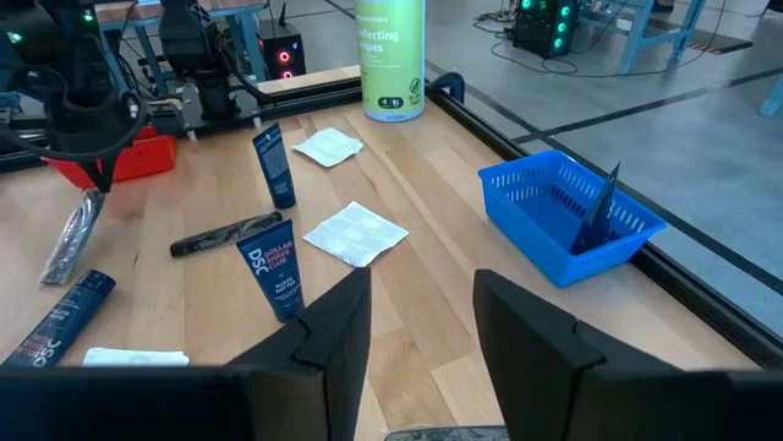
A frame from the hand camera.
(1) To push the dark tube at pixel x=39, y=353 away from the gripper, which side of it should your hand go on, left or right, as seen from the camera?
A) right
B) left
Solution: A)
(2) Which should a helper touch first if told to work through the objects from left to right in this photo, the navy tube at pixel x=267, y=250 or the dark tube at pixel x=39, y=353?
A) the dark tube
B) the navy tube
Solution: A)
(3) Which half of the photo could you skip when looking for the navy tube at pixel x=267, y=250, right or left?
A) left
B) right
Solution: B)
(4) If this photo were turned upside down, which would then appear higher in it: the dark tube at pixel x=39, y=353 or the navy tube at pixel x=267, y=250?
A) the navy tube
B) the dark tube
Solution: B)
